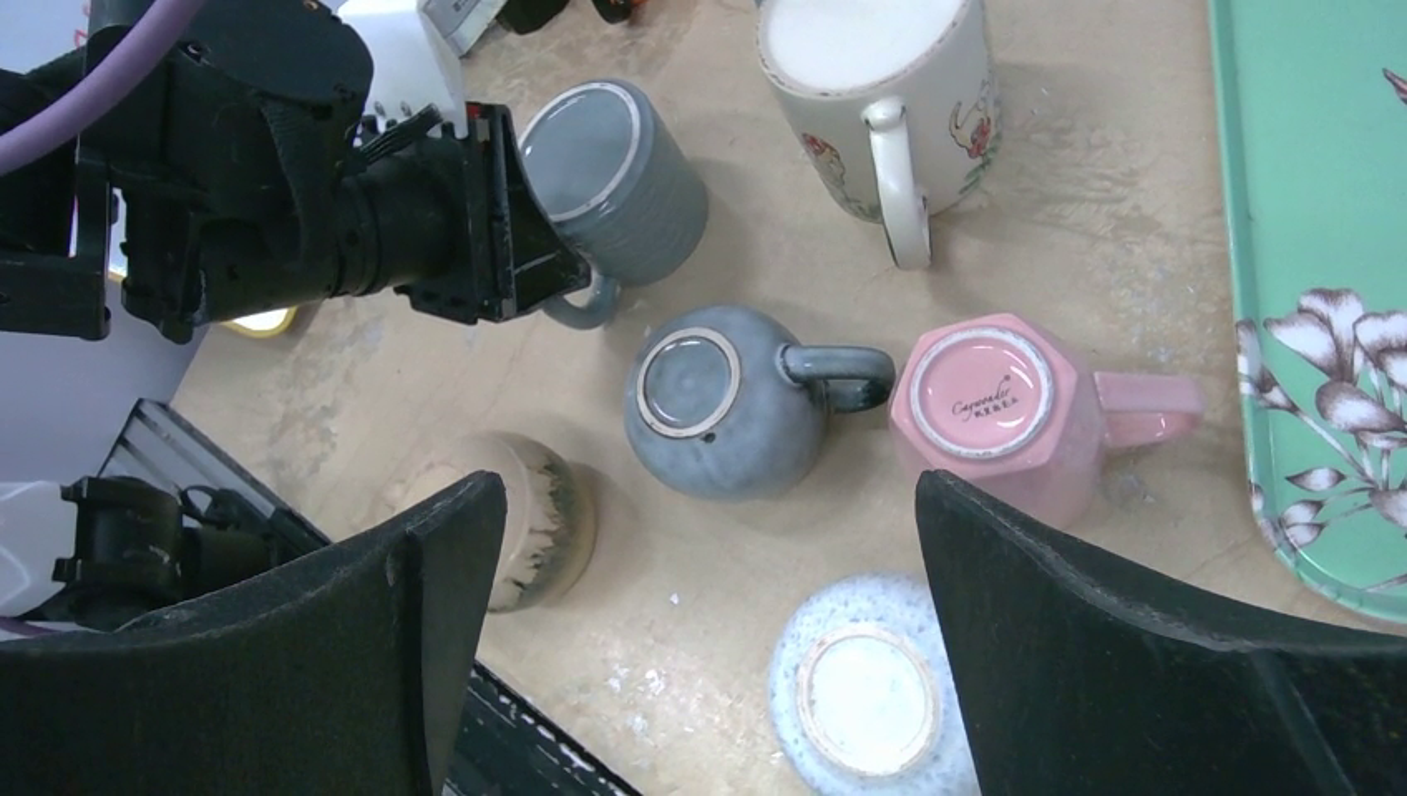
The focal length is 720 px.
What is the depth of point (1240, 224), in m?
0.316
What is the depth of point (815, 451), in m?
0.353
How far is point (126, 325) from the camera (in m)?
0.664
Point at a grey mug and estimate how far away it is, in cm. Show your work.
Pixel: (735, 390)
Edges: (630, 372), (824, 435)
Apparent size = √((824 − 630)² + (435 − 372)²) = 204 px
True size ≈ 9.7 cm
Distance from the camera = focal length × true size ÷ apparent size = 720 × 9.7 ÷ 204 = 34.2 cm
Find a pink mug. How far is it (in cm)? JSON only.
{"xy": [1009, 418], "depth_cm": 24.2}
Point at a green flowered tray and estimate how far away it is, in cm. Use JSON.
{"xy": [1311, 53], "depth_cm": 32.7}
